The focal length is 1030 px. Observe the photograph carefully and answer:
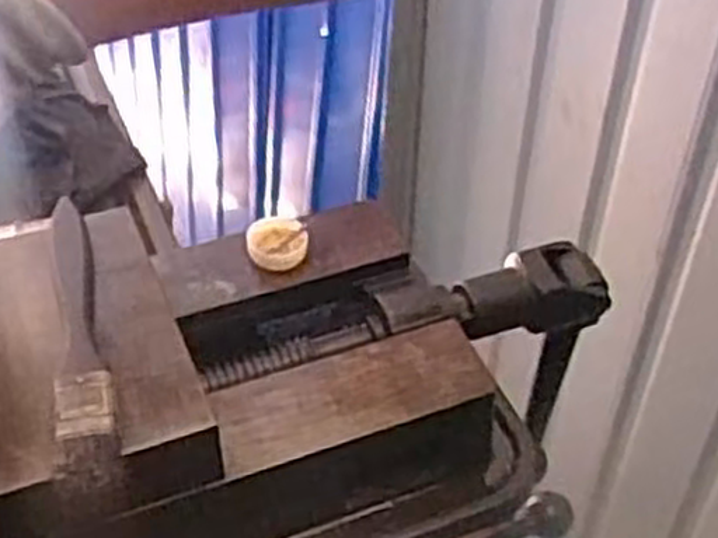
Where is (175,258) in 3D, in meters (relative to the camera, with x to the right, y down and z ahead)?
(-0.100, -0.006, 0.558)

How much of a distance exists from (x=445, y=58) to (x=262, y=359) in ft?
2.486

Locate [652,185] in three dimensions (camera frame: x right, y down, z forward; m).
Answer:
(0.295, -0.084, 1.038)

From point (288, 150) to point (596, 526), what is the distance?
121.8 centimetres

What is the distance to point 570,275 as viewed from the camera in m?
0.578

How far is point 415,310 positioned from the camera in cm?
54.8

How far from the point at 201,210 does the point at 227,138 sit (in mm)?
173

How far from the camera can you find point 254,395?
1.611ft

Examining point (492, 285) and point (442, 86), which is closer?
point (492, 285)

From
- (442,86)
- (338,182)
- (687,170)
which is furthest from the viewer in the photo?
(338,182)

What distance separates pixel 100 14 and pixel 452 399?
0.238 meters

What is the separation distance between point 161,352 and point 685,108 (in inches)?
26.97

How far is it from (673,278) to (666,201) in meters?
0.084

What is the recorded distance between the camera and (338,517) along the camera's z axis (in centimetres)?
51.0

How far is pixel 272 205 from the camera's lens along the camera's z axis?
7.281 feet

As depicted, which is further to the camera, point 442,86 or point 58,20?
point 442,86

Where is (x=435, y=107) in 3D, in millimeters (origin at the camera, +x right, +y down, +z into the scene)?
(95, -202, 1281)

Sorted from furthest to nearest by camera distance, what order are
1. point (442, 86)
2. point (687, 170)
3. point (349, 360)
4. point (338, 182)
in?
point (338, 182)
point (442, 86)
point (687, 170)
point (349, 360)

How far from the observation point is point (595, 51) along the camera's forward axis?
3.371 ft

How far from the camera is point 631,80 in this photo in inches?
39.69

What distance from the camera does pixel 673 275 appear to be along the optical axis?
1.062 m

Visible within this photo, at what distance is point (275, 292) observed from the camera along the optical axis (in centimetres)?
54.2
